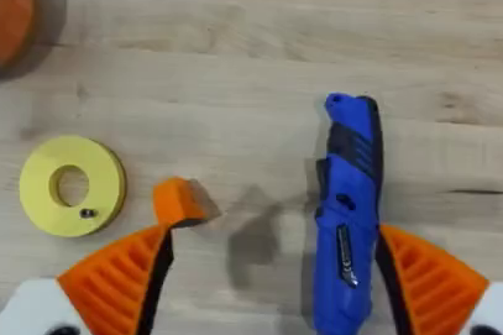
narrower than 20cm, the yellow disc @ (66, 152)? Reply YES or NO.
YES

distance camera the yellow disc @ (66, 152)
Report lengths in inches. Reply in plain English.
The depth of the yellow disc @ (66, 152) is 15.5in.

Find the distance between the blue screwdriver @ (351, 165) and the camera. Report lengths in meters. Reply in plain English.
The depth of the blue screwdriver @ (351, 165) is 0.364m.

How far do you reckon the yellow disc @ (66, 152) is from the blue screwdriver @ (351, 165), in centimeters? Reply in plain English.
The yellow disc @ (66, 152) and the blue screwdriver @ (351, 165) are 24.6cm apart.

